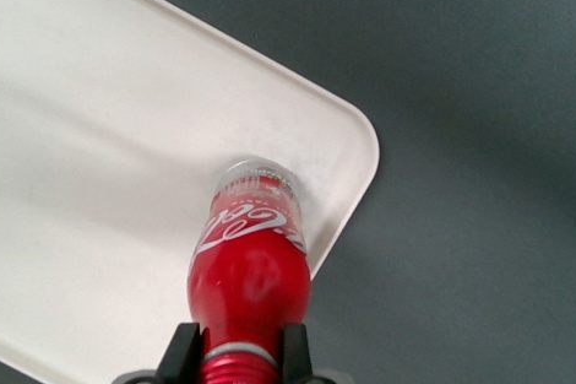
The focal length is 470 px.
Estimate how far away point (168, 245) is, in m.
0.314
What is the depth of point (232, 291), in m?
0.148
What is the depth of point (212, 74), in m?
0.293
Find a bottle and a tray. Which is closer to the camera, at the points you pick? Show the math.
Bottle: pixel (249, 279), depth ≈ 15.1 cm
Tray: pixel (58, 119), depth ≈ 30.2 cm
Compare the depths: 15.1 < 30.2
Answer: bottle
